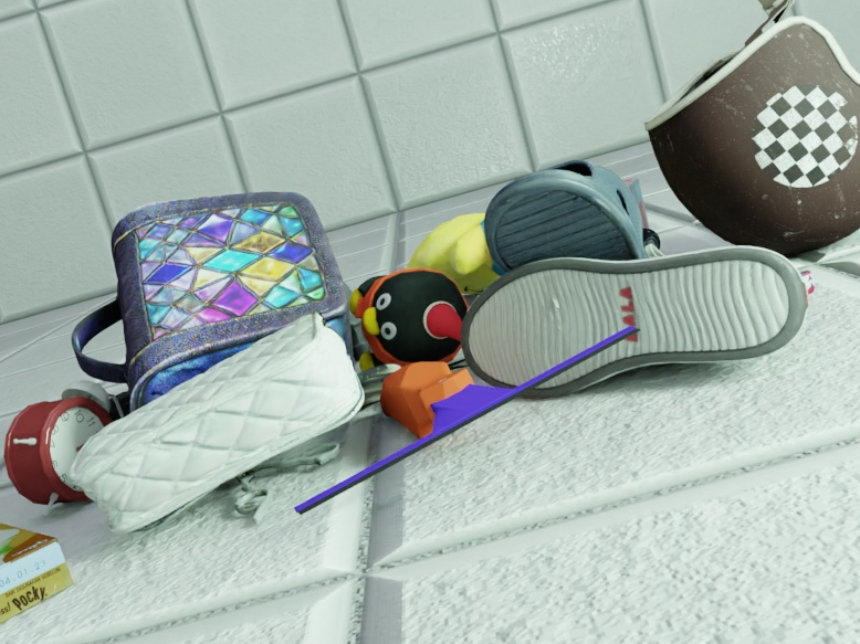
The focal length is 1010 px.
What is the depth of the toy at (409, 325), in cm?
88.5
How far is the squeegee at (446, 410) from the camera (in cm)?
71.0
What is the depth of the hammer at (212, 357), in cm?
95.2
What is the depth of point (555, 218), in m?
0.745
